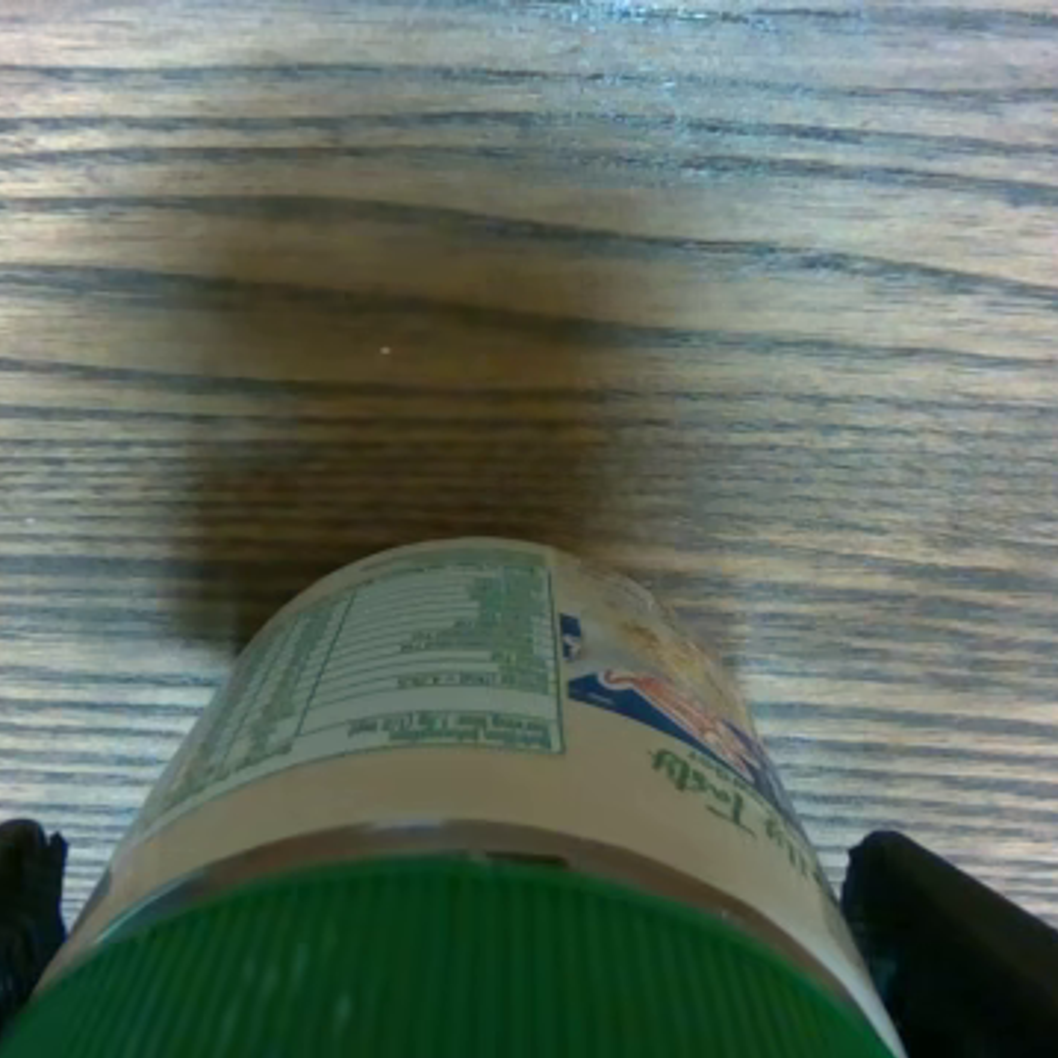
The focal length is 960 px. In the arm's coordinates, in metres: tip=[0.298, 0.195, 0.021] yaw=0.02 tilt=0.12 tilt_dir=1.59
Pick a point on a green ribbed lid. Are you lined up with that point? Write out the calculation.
Green ribbed lid: pixel (399, 956)
Where the gripper would land: (477, 730)
Gap right in the picture ≈ -0.005 m
Gap up in the picture ≈ 0.021 m, after correcting for the viewing angle (in raw pixels, the point is below the landing spot)
Picture right, in the arm's axes = (cos(yaw), sin(yaw)) = (cos(0.02), sin(0.02)) = (1.000, 0.020)
Picture up, in the arm's axes = (-sin(yaw), cos(yaw)) = (-0.020, 1.000)
Move = gap right × picture right + gap up × picture up = -0.005 × (1.000, 0.020) + 0.021 × (-0.020, 1.000) = (-0.005, 0.021) m
Goal = tip + move = (0.298, 0.195) + (-0.005, 0.021) = (0.293, 0.216) m
Distance to move = √((-0.005)² + 0.021²) = 0.022 m
Lined up (within 0.02 m)? 0.022 ≥ 0.02, so no
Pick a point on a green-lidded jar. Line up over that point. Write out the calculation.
Green-lidded jar: pixel (464, 859)
Where the gripper would land: (477, 730)
Gap right in the picture ≈ -0.001 m
Gap up in the picture ≈ 0.023 m, after correcting for the viewing angle (in raw pixels, the point is below the landing spot)
Picture right, in the arm's axes = (cos(yaw), sin(yaw)) = (cos(0.02), sin(0.02)) = (1.000, 0.020)
Picture up, in the arm's axes = (-sin(yaw), cos(yaw)) = (-0.020, 1.000)
Move = gap right × picture right + gap up × picture up = -0.001 × (1.000, 0.020) + 0.023 × (-0.020, 1.000) = (-0.001, 0.023) m
Goal = tip + move = (0.298, 0.195) + (-0.001, 0.023) = (0.297, 0.218) m
Distance to move = √((-0.001)² + 0.023²) = 0.023 m
Lined up before moving (within 0.02 m)? 0.023 ≥ 0.02, so no
